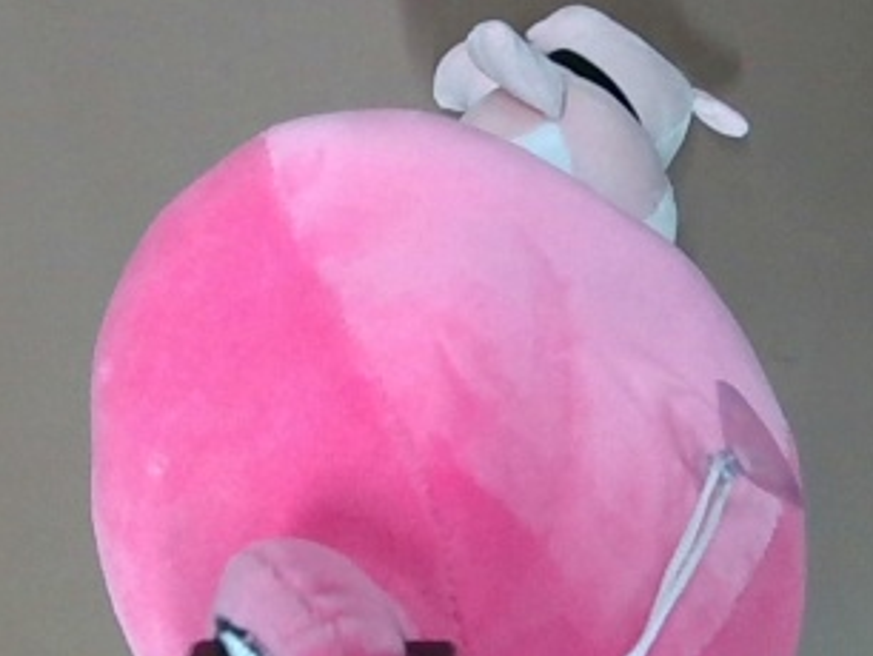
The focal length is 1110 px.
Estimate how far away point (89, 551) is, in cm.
66.5
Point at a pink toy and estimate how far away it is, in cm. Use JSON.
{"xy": [423, 395], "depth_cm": 17.4}
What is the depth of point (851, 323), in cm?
59.4
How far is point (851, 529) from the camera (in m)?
0.647
